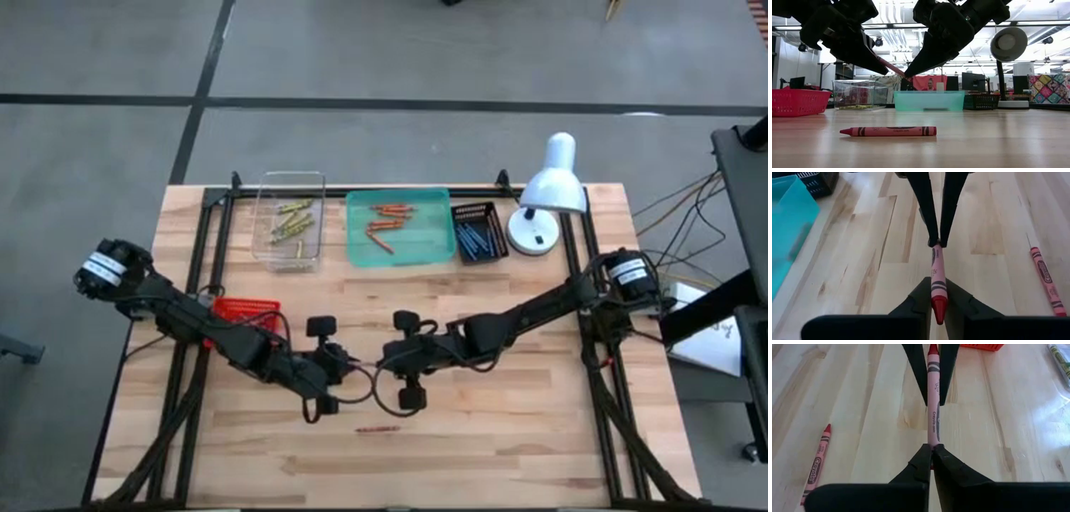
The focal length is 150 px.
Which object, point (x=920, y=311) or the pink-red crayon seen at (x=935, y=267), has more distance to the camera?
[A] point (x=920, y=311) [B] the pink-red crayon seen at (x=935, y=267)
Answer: B
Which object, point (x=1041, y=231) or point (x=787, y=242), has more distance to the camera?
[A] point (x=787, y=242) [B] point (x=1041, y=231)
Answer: A
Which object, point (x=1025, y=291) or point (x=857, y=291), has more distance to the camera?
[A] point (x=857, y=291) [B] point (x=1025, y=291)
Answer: A
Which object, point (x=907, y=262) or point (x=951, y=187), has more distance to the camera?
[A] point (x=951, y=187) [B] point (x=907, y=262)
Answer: B
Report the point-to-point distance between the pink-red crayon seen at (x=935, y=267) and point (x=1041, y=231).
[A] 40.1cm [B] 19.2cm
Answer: B
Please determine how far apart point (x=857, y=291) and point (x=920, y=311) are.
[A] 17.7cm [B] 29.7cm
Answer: A
